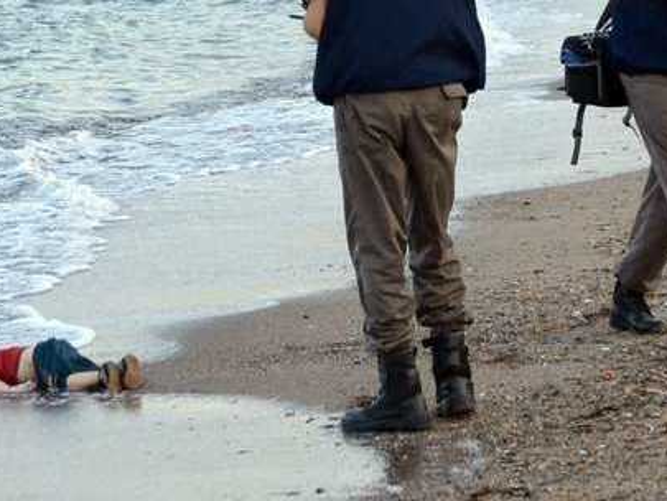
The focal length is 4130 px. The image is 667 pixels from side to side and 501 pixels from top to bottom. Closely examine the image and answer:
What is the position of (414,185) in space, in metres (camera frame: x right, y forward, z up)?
(0.21, 10.98, 0.17)

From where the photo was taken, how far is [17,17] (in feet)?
185

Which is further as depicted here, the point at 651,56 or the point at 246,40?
the point at 246,40

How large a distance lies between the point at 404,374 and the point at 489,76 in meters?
24.7

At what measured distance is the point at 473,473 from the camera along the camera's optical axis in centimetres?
1014

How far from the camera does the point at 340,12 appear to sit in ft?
34.6

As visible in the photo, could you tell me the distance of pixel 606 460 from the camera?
395 inches

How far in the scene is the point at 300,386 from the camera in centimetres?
1280

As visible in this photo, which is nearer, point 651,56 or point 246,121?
point 651,56

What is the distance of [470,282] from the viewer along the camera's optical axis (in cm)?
1629

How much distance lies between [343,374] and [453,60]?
2.47 m

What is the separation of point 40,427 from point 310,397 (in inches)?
32.3

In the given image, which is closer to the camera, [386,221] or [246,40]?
[386,221]

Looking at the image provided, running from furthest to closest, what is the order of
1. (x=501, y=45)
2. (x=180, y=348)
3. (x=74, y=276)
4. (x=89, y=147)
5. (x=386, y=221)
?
(x=501, y=45) → (x=89, y=147) → (x=74, y=276) → (x=180, y=348) → (x=386, y=221)

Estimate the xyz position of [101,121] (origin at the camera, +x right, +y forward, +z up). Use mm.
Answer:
(-1860, 33081, 1036)

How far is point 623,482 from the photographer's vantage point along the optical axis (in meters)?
9.61

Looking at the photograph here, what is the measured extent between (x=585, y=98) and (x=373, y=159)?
75.1 inches

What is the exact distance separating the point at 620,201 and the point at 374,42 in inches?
377

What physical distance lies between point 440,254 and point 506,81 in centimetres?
2297

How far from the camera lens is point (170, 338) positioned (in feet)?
49.9

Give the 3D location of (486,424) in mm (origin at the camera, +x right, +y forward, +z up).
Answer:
(411, 11083, -467)

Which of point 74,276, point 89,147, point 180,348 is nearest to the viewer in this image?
point 180,348

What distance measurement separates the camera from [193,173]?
82.5ft
